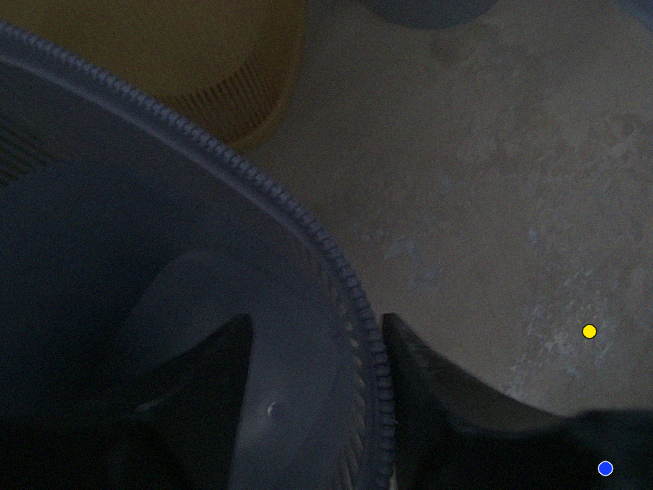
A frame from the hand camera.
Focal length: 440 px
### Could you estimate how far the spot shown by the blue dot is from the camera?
3.2 cm

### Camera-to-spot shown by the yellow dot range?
39.0 cm

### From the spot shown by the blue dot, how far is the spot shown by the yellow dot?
42.4 cm

